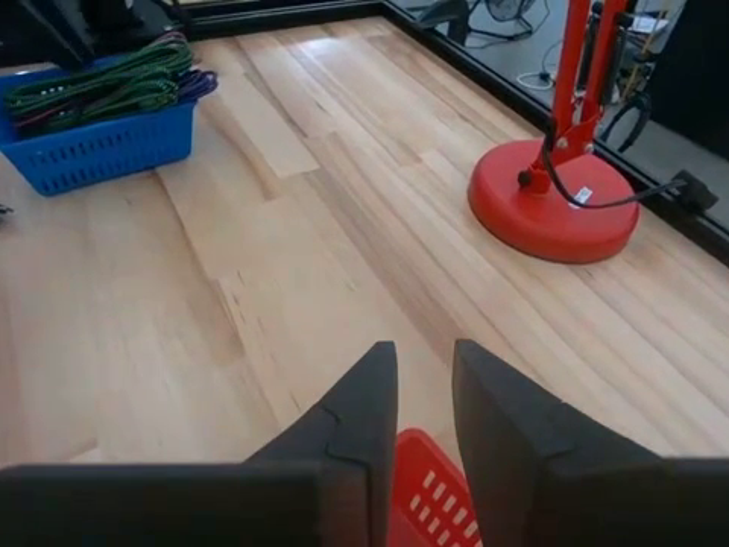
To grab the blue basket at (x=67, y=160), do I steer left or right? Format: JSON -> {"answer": "left"}
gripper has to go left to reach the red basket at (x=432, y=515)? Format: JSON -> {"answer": false}
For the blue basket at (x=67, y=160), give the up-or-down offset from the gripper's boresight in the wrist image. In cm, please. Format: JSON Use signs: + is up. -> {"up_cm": 0.6}
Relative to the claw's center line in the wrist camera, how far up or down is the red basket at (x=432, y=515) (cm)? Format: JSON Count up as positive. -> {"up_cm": -13.6}
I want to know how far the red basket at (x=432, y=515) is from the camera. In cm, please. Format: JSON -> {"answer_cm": 23.7}
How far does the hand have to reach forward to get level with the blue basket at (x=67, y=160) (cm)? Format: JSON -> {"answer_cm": 29.2}
